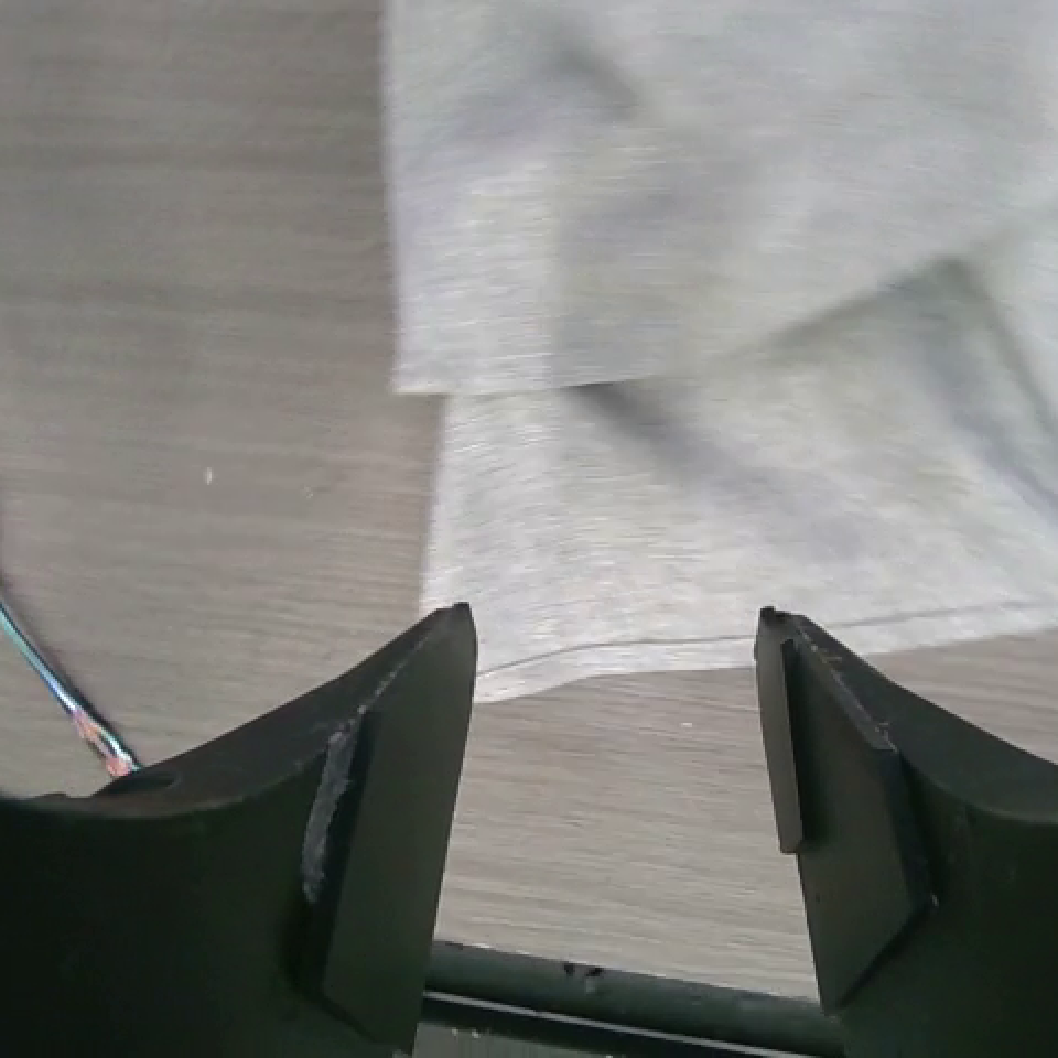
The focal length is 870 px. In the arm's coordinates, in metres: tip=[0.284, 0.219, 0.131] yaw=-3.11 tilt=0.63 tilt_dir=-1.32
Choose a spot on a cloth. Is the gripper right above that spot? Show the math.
Cloth: at (907, 325)
Going straight down, the gripper lands at: (685, 487)
Offset right in the picture ≈ 0.062 m
Offset up in the picture ≈ 0.048 m
Picture right, in the arm's axes = (cos(yaw), sin(yaw)) = (cos(-3.11), sin(-3.11)) = (-1.000, -0.032)
Picture up, in the arm's axes = (-sin(yaw), cos(yaw)) = (0.032, -1.000)
Move = offset right · picture right + offset up · picture up = 0.062 · (-1.000, -0.032) + 0.048 · (0.032, -1.000) = (-0.060, -0.050) m
Target = tip + move = (0.284, 0.219) + (-0.060, -0.050) = (0.224, 0.169) m
Distance to move = √((-0.060)² + (-0.050)²) = 0.078 m
Lined up (within 0.02 m)? 0.078 ≥ 0.02, so no
